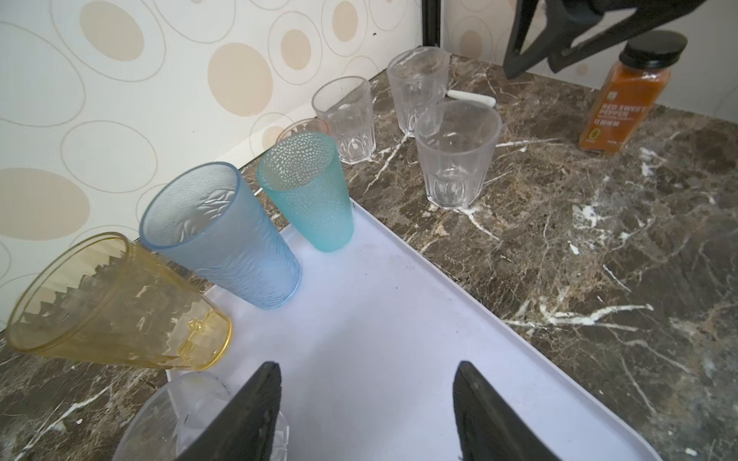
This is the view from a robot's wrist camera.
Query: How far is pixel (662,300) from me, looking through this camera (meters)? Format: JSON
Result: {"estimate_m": 0.219}
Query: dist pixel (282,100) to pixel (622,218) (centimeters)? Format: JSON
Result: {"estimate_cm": 53.1}
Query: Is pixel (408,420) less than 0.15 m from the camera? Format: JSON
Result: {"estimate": false}
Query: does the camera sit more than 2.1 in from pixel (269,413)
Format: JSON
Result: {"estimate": true}
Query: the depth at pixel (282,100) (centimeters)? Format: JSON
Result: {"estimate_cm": 49.5}
